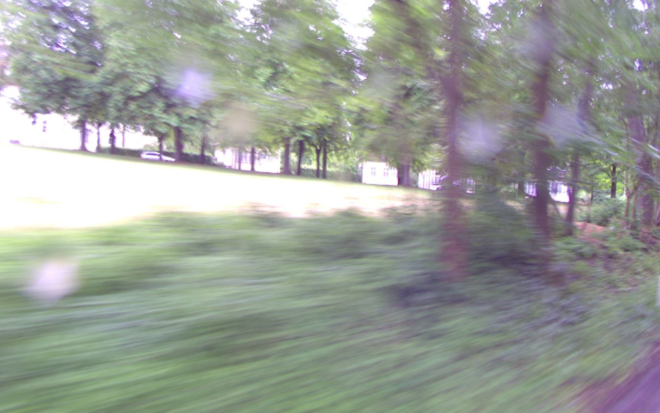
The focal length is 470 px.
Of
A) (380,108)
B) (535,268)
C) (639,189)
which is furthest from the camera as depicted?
(639,189)

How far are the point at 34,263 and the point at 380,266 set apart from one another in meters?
3.86

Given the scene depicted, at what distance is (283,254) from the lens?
6.08 metres

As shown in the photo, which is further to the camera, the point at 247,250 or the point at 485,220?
the point at 485,220

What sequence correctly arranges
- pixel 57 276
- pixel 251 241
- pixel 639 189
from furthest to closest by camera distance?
pixel 639 189
pixel 251 241
pixel 57 276

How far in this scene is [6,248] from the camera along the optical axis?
173 inches

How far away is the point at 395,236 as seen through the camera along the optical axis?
8.23 meters

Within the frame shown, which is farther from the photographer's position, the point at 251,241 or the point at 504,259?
the point at 504,259

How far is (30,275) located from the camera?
345 centimetres

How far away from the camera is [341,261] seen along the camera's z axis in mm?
6438

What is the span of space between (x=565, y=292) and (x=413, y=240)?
254 centimetres

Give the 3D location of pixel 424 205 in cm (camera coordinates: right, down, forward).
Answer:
(136, -1, 685)

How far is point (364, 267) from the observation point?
5960 mm

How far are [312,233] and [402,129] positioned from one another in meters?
6.82

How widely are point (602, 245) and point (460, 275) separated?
762 centimetres

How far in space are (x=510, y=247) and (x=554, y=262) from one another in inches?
32.9

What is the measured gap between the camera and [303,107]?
10.6 metres

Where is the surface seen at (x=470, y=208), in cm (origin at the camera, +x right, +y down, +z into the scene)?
(191, 3, 655)

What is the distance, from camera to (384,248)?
284 inches

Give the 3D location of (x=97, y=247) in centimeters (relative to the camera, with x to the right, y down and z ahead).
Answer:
(-255, 44, 494)

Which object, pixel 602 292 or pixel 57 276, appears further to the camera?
pixel 602 292

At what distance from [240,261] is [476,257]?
411 centimetres

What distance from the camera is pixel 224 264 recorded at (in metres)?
4.83
